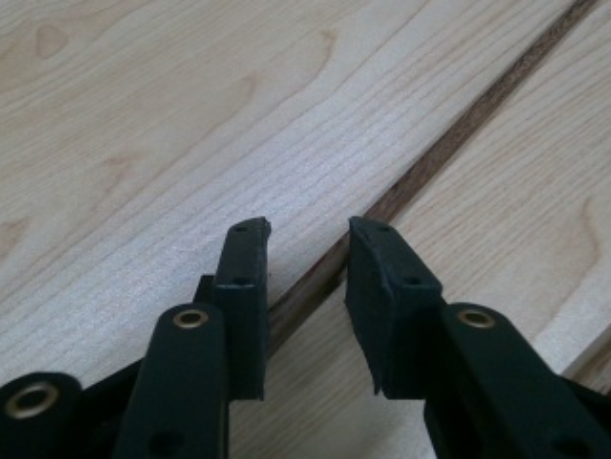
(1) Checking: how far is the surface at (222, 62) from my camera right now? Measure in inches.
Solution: Approximately 5.4 inches.
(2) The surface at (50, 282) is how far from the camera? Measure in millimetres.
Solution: Approximately 107 millimetres.
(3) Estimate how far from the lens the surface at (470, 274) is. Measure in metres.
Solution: Approximately 0.117 metres.
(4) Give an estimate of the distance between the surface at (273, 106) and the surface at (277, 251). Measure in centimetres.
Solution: Approximately 4.9 centimetres.
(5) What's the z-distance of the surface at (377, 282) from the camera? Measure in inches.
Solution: Approximately 3.1 inches.
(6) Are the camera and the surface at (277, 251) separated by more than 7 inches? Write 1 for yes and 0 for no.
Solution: 0
